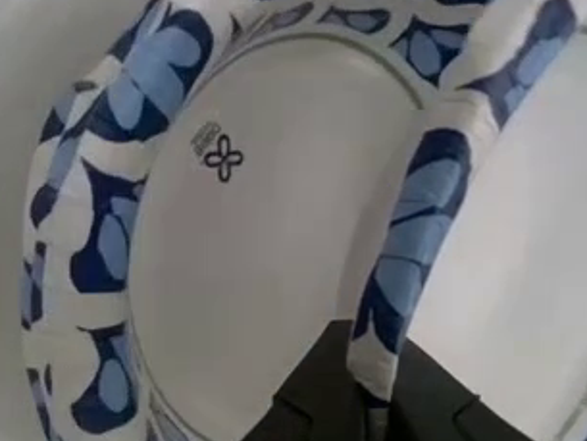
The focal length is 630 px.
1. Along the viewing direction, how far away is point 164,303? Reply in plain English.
Close to 0.162m.
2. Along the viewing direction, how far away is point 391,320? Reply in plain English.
Close to 0.079m.
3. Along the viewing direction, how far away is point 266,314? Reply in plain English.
Close to 0.188m.
